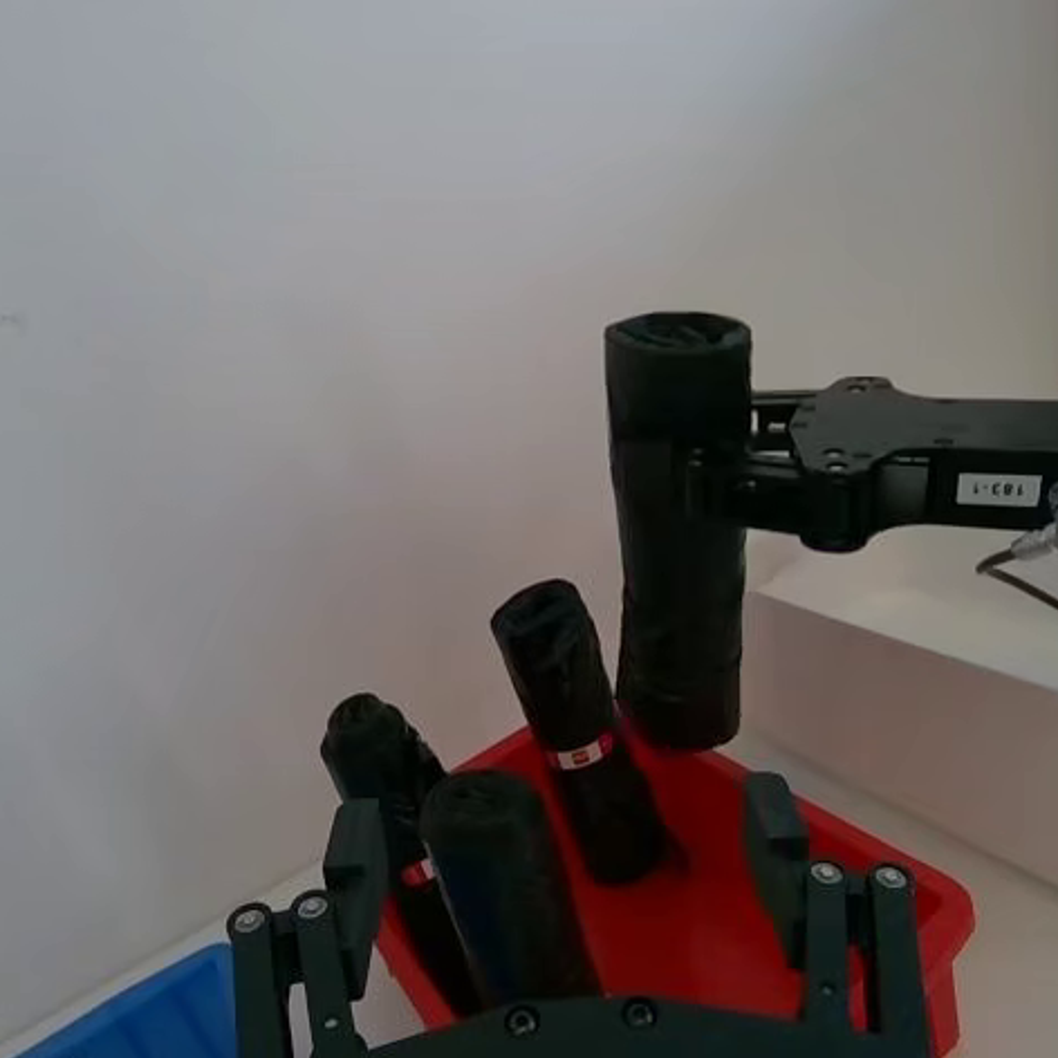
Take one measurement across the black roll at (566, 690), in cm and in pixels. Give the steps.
Actual size ~ 15.6 cm
Endpoints: (527, 587), (638, 878)
Apparent size = sqrt((638 - 527)**2 + (878 - 587)**2) = 311 px
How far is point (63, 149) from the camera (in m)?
0.413
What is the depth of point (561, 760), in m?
0.413
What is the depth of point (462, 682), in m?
0.565
